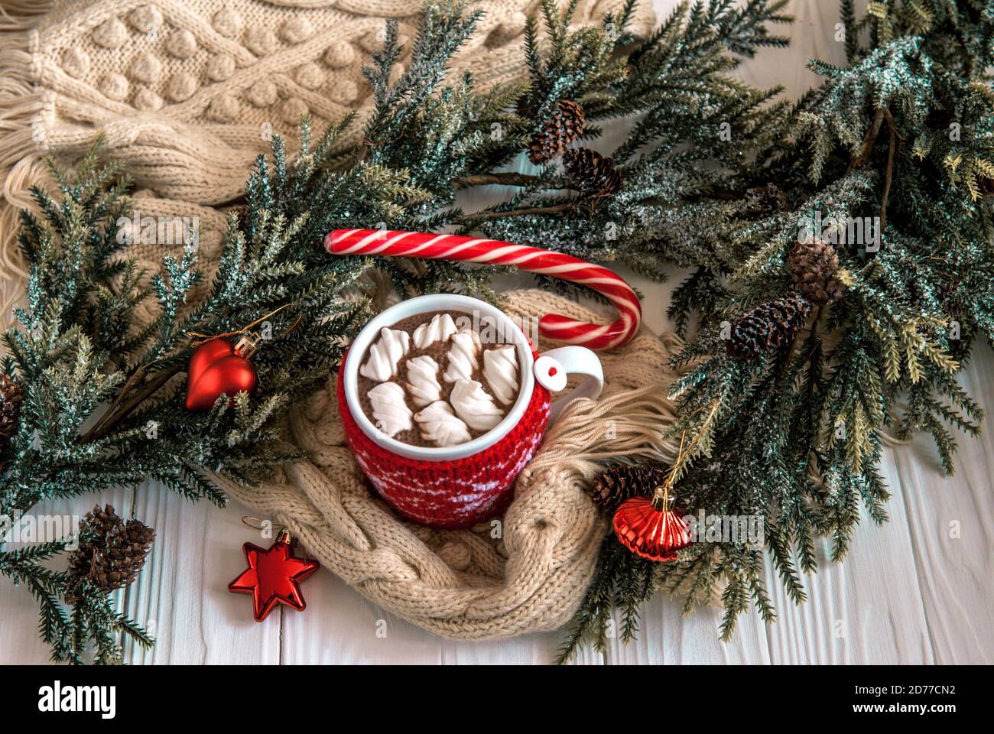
Operator: Could a parallel gripper set to 2 inches close around the pine cone at <110, 549>?
Robot: yes
Operator: Report the longest visible dimension of the red and white striped candy cane at <518, 260>.
Robot: approximately 6.0 inches
Operator: Not the length, the width: how wide is the red star ornament at <274, 576>?
Robot: approximately 1.5 inches
